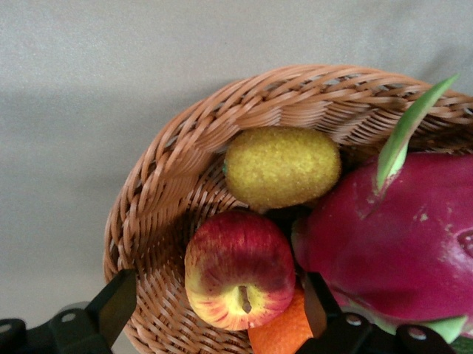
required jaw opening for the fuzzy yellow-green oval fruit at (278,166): 1.7 inches
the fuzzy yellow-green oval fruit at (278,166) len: 2.5 inches
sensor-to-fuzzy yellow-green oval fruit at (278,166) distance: 5.7 inches
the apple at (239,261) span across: 2.5 inches
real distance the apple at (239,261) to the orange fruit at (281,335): 2.6 inches
